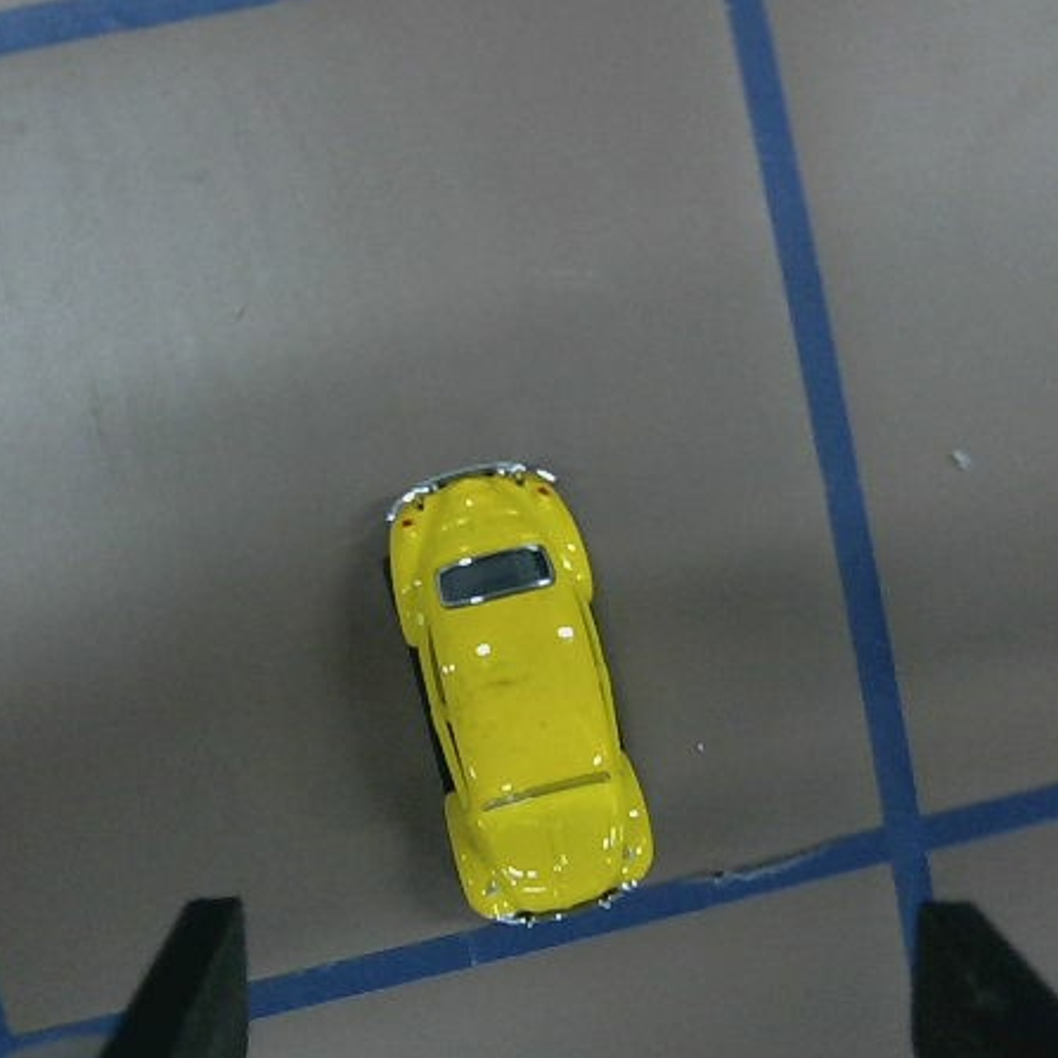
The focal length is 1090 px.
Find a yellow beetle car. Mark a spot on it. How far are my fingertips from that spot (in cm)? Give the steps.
Where the fingertips would meet: at (569, 927), depth ≈ 16.0 cm
Yellow beetle car: at (491, 578), depth ≈ 23.6 cm
Forward = object depth - fingertip depth = 23.6 - 16.0 = 7.6 cm
Right of the fingertips ≈ -1.1 cm
Down from the fingertips ≈ -4.8 cm
Total distance = √(forward² + right² + down²) = √(7.6² + (-1.1)² + (-4.8)²) = 9.1 cm
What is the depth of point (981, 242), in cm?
25.4
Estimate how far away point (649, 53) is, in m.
0.245
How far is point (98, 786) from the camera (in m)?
0.255
